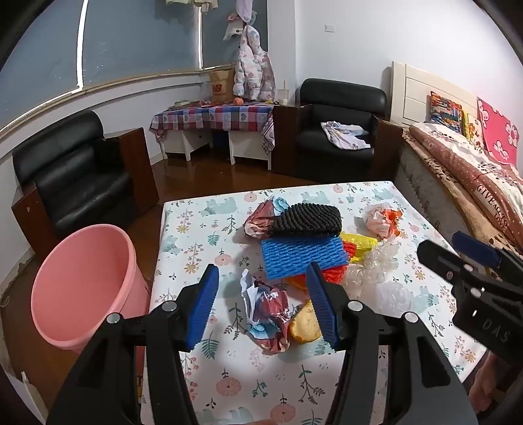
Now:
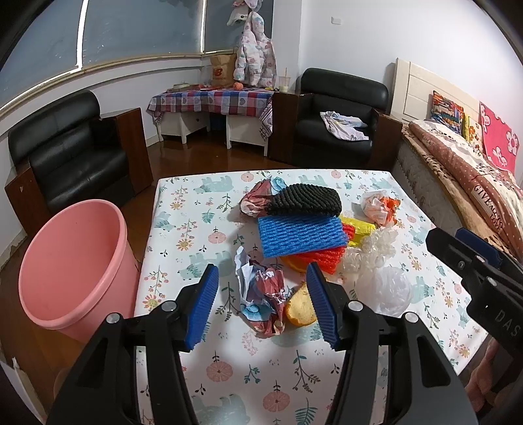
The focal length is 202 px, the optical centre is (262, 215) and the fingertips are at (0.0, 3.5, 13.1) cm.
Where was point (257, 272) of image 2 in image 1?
[262, 294]
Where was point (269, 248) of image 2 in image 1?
[272, 271]
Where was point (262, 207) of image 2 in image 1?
[265, 228]
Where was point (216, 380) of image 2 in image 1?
[226, 394]
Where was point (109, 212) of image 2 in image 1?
[117, 237]
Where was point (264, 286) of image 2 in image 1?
[269, 306]
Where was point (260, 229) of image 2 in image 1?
[263, 251]
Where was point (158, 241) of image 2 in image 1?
[166, 265]
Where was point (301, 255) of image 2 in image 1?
[304, 275]
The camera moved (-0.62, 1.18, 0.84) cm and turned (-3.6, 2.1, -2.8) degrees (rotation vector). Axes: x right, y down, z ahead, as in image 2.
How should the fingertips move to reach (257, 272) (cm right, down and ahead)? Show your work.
Same point in image 1: (262, 294)
Lens distortion: small
With the camera's turn undone = (262, 294) rotated by (3.6, -2.1, 2.8) degrees = (251, 280)
Parallax in y = 280 - 272 = 8 px, too small to triangulate
Estimated depth ≈ 19.0 cm
Right of the camera = (x - centre x) × depth / focal length = (257 - 262) × 19.0 / 202 = -0.5 cm
Down from the camera = (y - centre y) × depth / focal length = (272 - 215) × 19.0 / 202 = 5.4 cm
From the fingertips = (right, down, depth) - fingertips = (-0.5, 5.4, 19.0) - (0.0, 3.5, 13.1) = (-0.5, 1.9, 5.9) cm
Between the fingers? no
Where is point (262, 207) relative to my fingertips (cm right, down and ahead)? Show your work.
Same point in image 1: (265, 228)
Lens distortion: small
With the camera's turn undone = (265, 228) rotated by (3.6, -2.1, 2.8) degrees = (257, 215)
Parallax in y = 215 - 207 = 8 px, too small to triangulate
Estimated depth ≈ 27.9 cm
Right of the camera = (x - centre x) × depth / focal length = (262 - 262) × 27.9 / 202 = 0.0 cm
Down from the camera = (y - centre y) × depth / focal length = (207 - 215) × 27.9 / 202 = -1.1 cm
From the fingertips = (right, down, depth) - fingertips = (0.0, -1.1, 27.9) - (0.0, 3.5, 13.1) = (0.0, -4.6, 14.8) cm
Between the fingers? no
